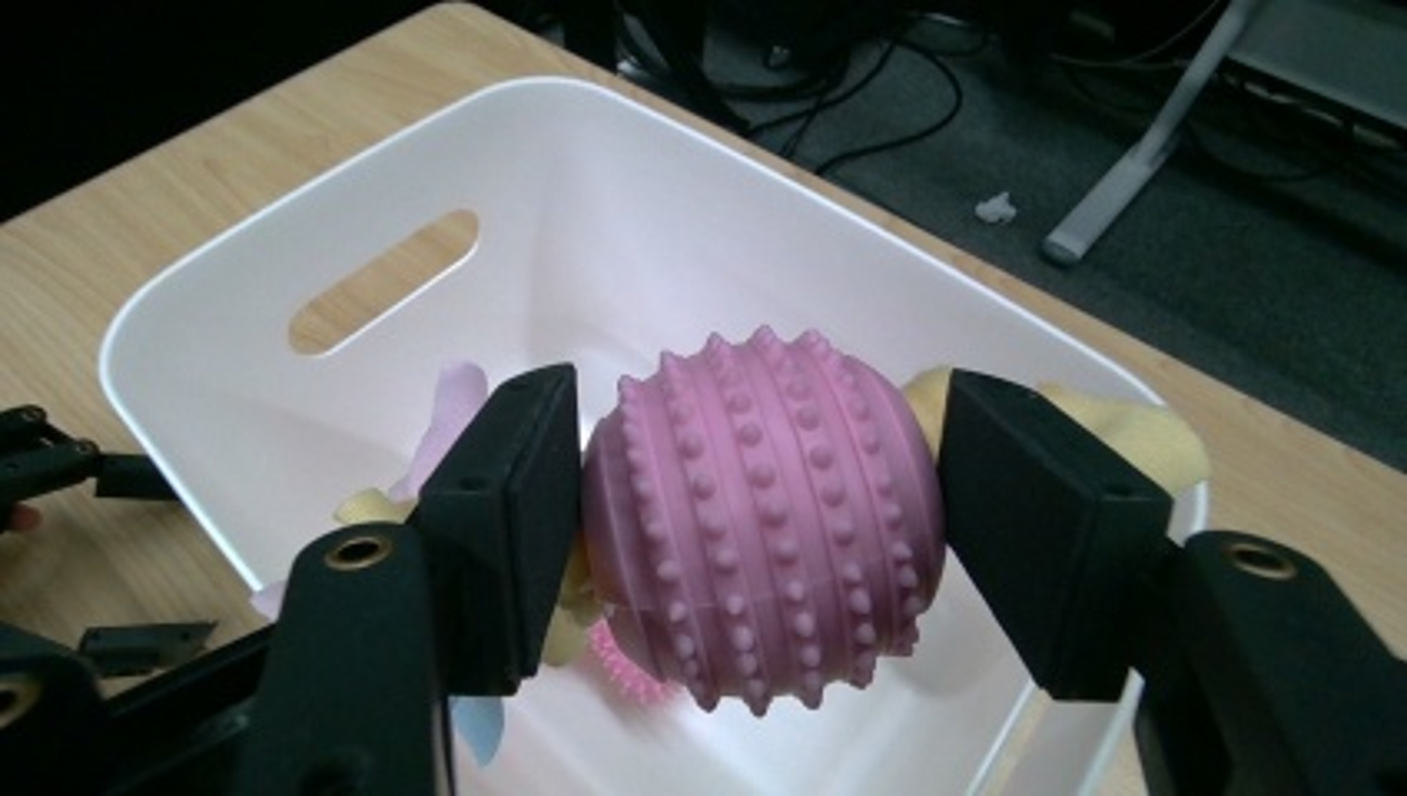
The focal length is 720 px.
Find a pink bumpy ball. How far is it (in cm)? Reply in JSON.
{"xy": [764, 505], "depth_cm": 9.0}
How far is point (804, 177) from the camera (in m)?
0.461
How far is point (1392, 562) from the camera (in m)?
0.321
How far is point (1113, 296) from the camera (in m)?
1.307
